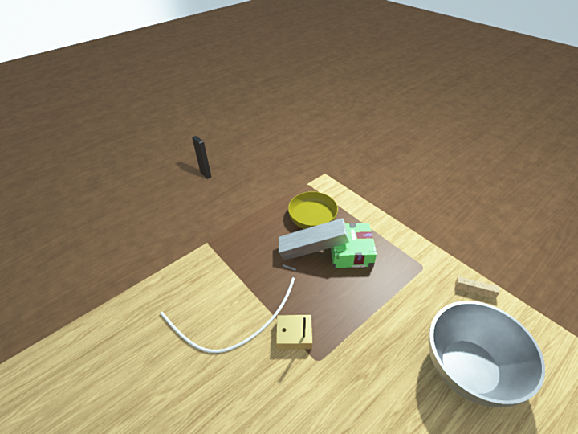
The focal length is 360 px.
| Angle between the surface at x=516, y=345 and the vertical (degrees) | 22 deg |
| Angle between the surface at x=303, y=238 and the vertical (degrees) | 68 deg |
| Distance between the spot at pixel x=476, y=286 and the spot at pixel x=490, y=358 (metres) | 0.15 m |
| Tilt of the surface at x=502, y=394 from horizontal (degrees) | 50 deg |
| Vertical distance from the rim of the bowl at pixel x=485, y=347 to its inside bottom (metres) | 0.07 m |
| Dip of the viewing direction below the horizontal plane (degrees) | 45 deg |
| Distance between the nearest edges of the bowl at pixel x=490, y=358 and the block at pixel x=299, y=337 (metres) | 0.21 m |
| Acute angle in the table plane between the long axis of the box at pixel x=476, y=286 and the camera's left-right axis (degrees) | 20 deg |
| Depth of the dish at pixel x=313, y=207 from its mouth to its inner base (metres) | 0.03 m |
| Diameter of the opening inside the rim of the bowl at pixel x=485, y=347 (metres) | 0.17 m |
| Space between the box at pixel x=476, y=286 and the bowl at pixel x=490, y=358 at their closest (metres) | 0.09 m |
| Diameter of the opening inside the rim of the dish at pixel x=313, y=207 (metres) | 0.13 m |
